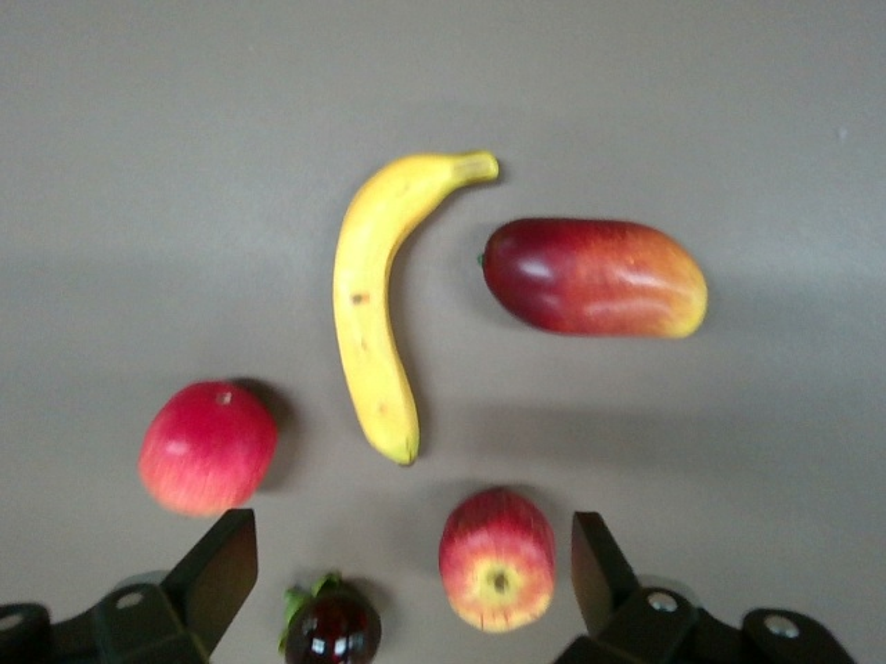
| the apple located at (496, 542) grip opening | 6.3 centimetres. |
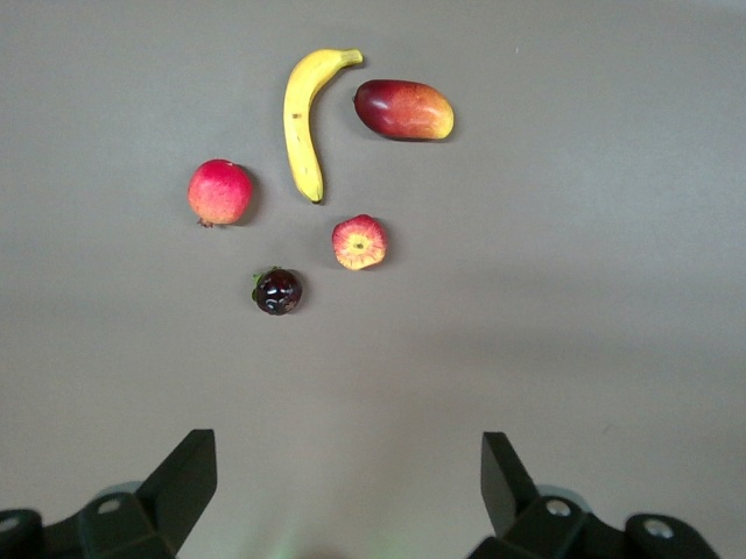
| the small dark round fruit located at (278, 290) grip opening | 6.1 centimetres. |
